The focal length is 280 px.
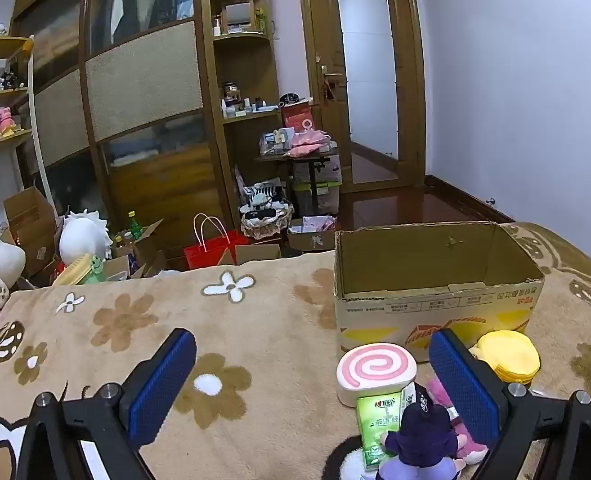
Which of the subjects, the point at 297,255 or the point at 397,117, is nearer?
the point at 297,255

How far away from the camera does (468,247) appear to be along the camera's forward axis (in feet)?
1.138

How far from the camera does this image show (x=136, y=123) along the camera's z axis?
1133mm

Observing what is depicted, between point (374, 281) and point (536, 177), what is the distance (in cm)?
134.4

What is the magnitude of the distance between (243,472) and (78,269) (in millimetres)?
804

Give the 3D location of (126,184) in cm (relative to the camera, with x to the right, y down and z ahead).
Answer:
(-94.9, -31.4, 132.9)

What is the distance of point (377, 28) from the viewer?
5.123ft

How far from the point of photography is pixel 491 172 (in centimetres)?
137.4

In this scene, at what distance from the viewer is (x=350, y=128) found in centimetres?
193.6

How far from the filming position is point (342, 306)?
247mm

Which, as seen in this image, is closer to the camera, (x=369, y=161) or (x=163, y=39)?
(x=163, y=39)

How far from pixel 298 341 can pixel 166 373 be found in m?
0.286

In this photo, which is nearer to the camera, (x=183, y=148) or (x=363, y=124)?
(x=183, y=148)

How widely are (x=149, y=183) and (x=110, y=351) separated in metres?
1.230

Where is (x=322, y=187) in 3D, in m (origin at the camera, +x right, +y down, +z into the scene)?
(0.158, -0.312, 1.614)

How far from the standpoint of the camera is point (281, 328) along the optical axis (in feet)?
1.219

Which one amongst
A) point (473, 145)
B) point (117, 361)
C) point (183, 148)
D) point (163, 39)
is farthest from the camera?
point (473, 145)

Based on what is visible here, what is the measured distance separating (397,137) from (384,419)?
2152 millimetres

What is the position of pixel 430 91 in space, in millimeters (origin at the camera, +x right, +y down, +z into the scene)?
(1042, -1195, 1775)

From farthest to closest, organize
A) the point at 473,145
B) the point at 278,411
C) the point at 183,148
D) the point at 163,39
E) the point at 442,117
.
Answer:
the point at 442,117 → the point at 473,145 → the point at 183,148 → the point at 163,39 → the point at 278,411

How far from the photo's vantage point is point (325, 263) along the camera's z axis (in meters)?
0.506

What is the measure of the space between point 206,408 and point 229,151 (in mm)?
1251

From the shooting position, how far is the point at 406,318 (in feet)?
0.807
